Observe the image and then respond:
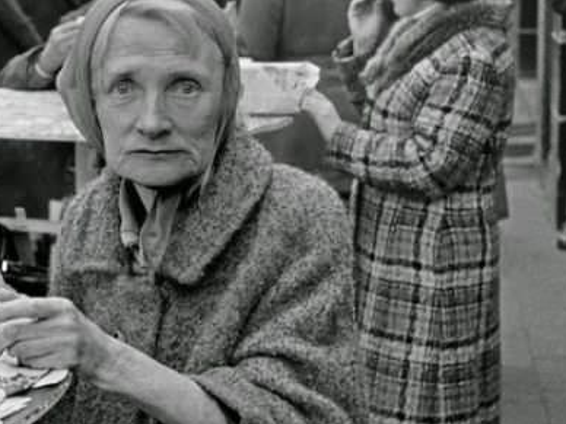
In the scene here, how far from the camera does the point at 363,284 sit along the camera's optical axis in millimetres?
4766

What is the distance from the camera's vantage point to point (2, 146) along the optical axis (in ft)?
23.8

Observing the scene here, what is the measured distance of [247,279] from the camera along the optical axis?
2.77m

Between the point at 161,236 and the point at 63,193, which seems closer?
the point at 161,236

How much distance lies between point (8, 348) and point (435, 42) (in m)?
2.28

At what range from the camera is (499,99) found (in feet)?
15.2

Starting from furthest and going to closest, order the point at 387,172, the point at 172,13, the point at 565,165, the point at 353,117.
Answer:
the point at 565,165
the point at 353,117
the point at 387,172
the point at 172,13

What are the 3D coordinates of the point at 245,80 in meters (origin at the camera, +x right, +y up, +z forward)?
(-0.10, 0.37, 5.14)

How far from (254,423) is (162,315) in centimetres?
26

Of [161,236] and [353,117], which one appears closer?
[161,236]

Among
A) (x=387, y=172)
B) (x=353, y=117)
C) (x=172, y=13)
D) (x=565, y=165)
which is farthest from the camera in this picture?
(x=565, y=165)

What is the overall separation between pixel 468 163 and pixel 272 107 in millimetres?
777

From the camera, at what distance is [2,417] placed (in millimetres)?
2452

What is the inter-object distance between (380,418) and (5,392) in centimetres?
229

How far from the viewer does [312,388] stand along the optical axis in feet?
9.04

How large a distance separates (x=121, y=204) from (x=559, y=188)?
761 cm

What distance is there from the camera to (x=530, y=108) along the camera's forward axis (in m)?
15.4

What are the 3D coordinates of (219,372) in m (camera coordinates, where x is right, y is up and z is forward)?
(-0.09, -0.24, 2.71)

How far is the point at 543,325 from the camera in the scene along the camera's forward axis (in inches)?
323

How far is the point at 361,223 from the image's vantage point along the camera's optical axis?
4.78 m

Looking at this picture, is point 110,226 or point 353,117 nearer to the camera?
point 110,226

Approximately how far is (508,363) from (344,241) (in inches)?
190

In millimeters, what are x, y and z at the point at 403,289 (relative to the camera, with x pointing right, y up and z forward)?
(304, -196, 4673)
